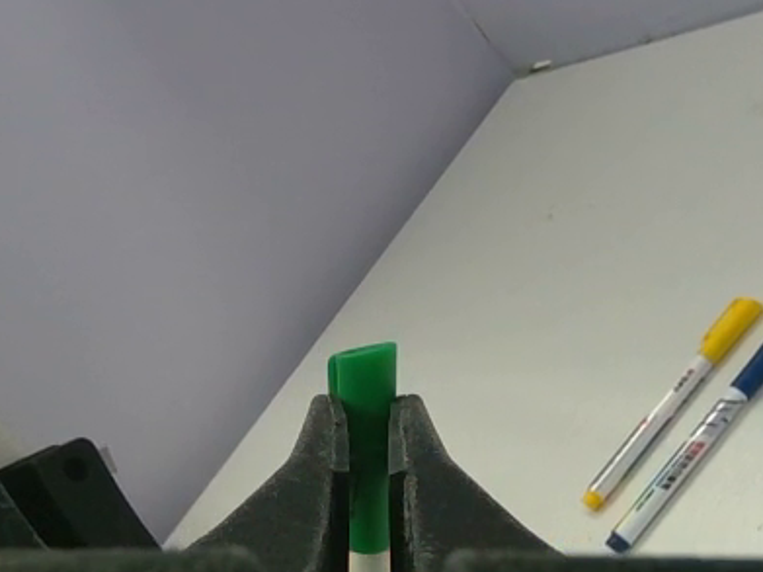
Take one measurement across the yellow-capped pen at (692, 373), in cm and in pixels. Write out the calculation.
True size ~ 13.9 cm
Edges: (584, 503), (753, 301)
Size in pixels = sqrt((753 - 584)**2 + (503 - 301)**2) = 263 px
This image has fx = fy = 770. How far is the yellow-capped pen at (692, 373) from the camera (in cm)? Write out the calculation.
Distance from the camera = focal length * true size / size in pixels = 770 * 13.9 / 263 = 40.7 cm
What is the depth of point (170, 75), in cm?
72.0
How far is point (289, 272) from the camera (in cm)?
79.6
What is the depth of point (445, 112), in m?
0.868
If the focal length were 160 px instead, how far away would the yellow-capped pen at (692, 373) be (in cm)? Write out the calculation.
Distance from the camera = focal length * true size / size in pixels = 160 * 13.9 / 263 = 8.5 cm
